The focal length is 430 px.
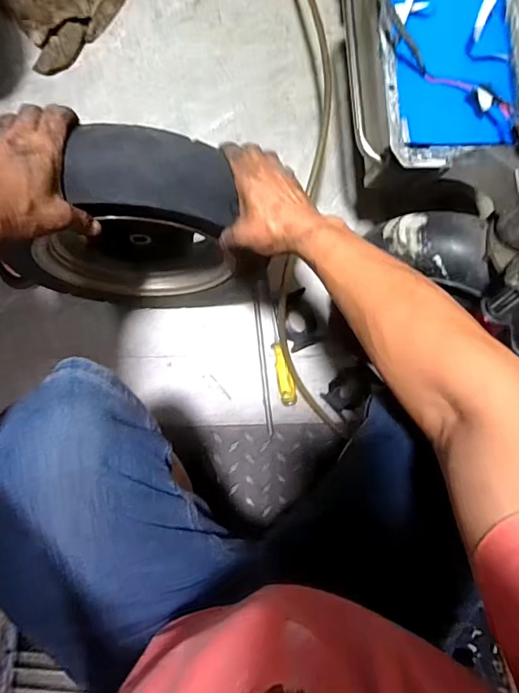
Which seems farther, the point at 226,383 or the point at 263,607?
the point at 226,383

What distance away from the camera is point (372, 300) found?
369 mm

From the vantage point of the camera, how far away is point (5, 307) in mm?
818

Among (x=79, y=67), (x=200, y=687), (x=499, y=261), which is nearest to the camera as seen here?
(x=200, y=687)

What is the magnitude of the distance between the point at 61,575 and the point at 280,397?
1.647ft

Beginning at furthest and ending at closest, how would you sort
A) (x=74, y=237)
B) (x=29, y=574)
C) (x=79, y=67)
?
(x=79, y=67), (x=74, y=237), (x=29, y=574)

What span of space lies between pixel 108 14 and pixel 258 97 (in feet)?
1.097

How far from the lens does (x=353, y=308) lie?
38.8 cm

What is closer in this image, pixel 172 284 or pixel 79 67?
pixel 172 284

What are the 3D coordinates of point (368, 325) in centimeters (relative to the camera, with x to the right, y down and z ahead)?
(9.4, -1.8, 37.2)

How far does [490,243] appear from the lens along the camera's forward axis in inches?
20.43

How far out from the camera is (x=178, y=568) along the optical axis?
1.387 feet

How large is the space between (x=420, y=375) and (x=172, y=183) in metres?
0.316

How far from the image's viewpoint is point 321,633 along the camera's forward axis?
267 millimetres

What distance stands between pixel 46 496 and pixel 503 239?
54.3cm

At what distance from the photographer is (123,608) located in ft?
1.293

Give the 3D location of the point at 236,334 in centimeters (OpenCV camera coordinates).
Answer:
(-4.4, -2.3, 83.2)

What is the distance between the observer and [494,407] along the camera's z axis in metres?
0.282

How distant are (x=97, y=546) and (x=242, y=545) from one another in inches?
7.34

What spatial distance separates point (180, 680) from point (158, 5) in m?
1.068

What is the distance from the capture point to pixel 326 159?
33.58 inches

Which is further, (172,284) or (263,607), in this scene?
(172,284)

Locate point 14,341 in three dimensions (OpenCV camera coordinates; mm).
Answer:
(-477, -10, 837)
